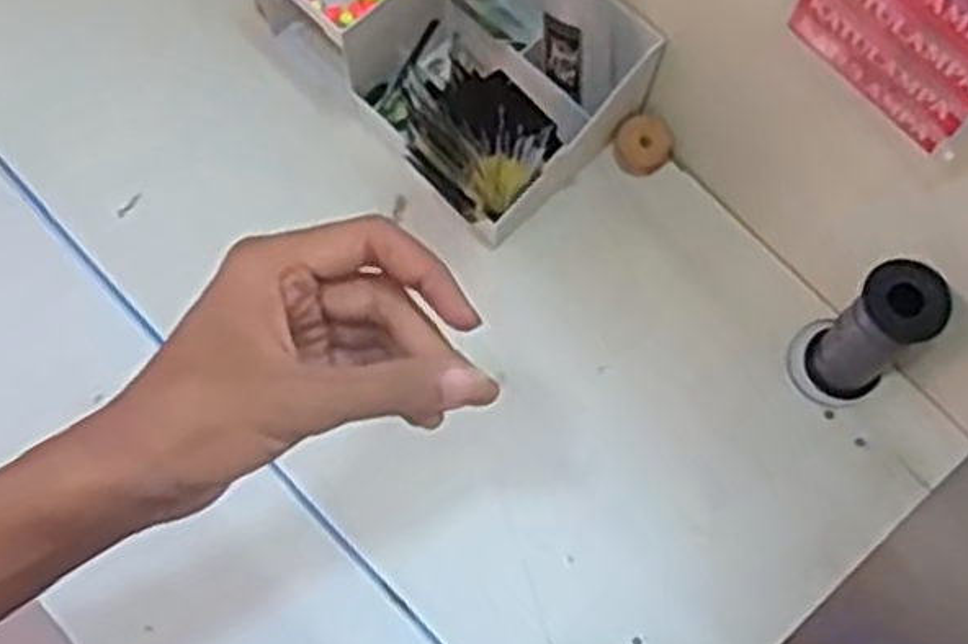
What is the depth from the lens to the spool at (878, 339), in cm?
71.2
